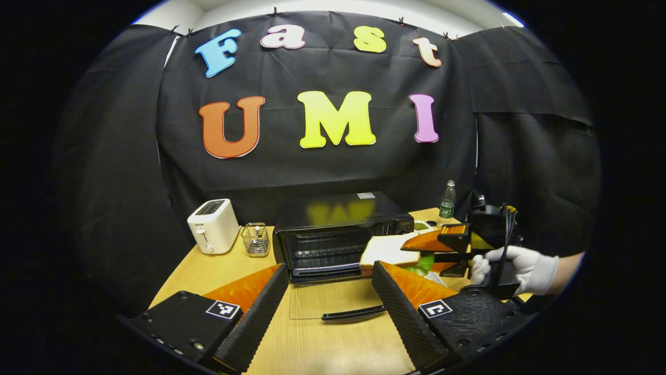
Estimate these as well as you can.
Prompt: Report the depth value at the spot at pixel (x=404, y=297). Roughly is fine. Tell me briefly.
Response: Around 0.08 m.

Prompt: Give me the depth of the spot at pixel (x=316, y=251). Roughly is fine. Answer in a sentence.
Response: That's 0.48 m.

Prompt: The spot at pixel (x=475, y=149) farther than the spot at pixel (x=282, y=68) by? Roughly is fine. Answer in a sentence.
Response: The spot at pixel (x=475, y=149) is 0.20 m farther back.

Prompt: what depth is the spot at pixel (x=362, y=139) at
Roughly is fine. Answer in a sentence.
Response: It's roughly 0.75 m from the lens.

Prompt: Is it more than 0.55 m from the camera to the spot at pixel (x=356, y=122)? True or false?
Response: True.

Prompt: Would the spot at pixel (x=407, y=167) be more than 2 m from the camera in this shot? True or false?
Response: False.

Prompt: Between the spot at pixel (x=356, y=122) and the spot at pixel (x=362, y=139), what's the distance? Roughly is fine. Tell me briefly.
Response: 0.09 m

